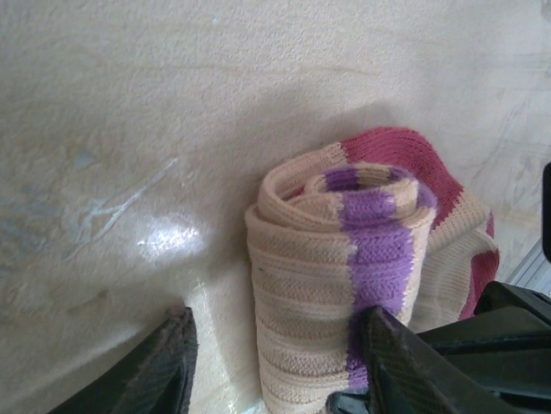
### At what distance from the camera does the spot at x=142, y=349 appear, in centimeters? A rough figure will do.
7 cm.

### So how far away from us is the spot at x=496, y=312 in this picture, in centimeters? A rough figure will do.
13 cm.

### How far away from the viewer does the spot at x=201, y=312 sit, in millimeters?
99 mm.

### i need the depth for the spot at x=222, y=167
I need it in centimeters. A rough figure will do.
9 cm.

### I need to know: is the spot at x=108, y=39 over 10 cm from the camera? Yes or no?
No.

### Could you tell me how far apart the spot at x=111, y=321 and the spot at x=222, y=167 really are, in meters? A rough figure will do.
0.05 m.

